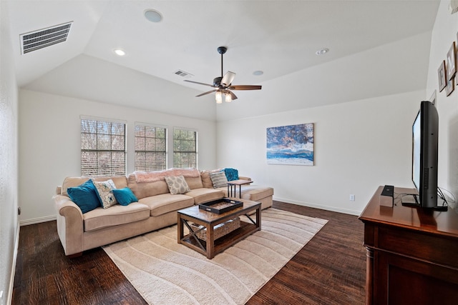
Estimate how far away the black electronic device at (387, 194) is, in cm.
179.1
